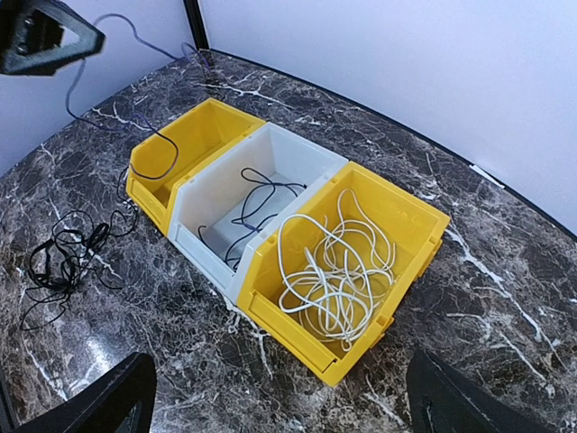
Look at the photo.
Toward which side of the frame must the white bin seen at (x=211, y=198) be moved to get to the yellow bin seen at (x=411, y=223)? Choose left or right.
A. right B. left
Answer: A
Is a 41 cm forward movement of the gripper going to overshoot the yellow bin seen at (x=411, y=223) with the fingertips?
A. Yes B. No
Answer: A
